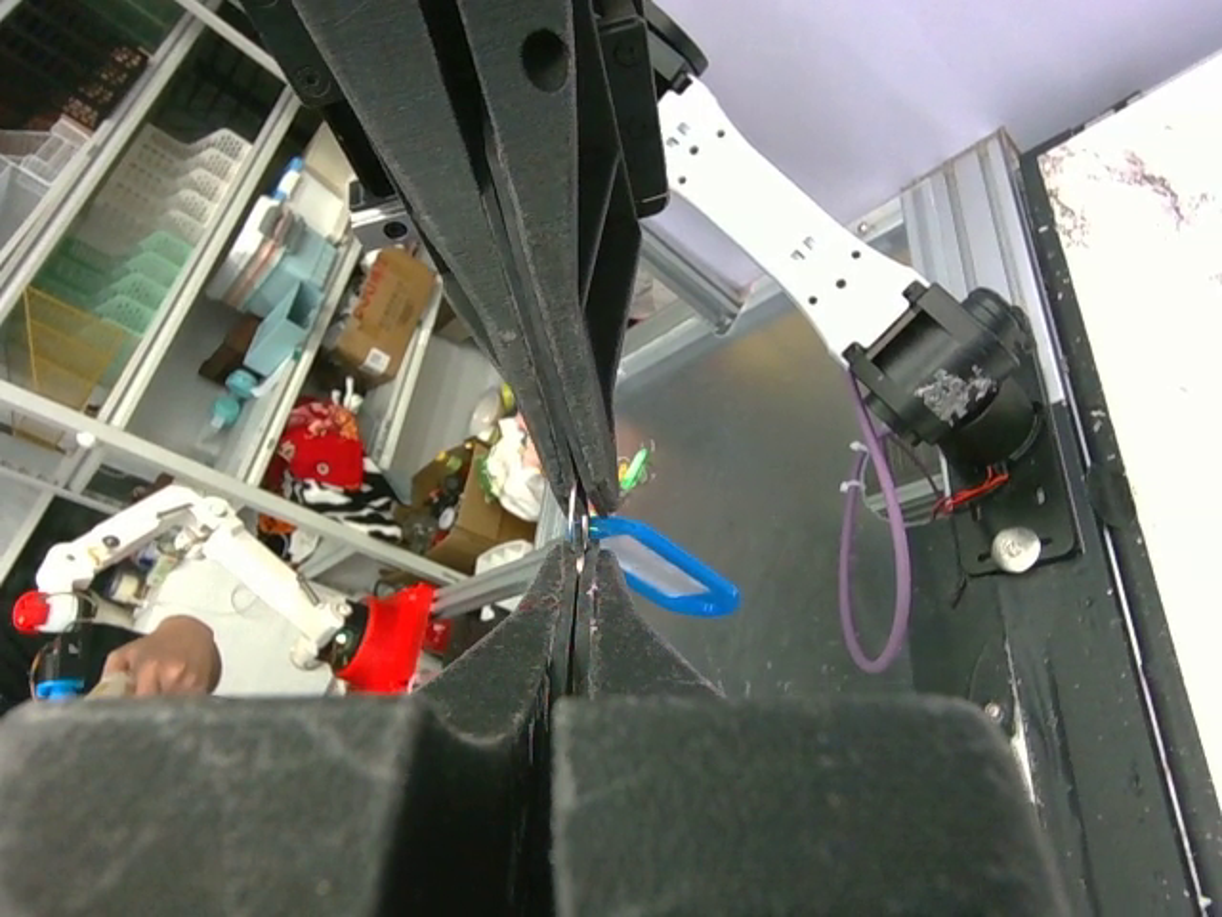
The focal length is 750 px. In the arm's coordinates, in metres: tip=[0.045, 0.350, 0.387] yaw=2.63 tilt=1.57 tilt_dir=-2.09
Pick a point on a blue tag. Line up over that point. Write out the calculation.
Blue tag: pixel (638, 553)
Where the gripper would land: (1168, 862)
Gap right in the image ≈ 0.005 m (as if seen from straight overhead; perspective puts the point's pixel left of the landing spot)
Gap up in the image ≈ 0.005 m
Image right, in the arm's axes = (cos(yaw), sin(yaw)) = (cos(2.63), sin(2.63)) = (-0.872, 0.490)
Image up, in the arm's axes = (-sin(yaw), cos(yaw)) = (-0.490, -0.872)
Move = gap right × image right + gap up × image up = 0.005 × (-0.872, 0.490) + 0.005 × (-0.490, -0.872) = (-0.007, -0.002) m
New position = tip + move = (0.045, 0.350) + (-0.007, -0.002) = (0.038, 0.348) m
Distance to move = √((-0.007)² + (-0.002)²) = 0.007 m
Lined up to begin with (within 0.02 m)? 0.007 < 0.02, so yes
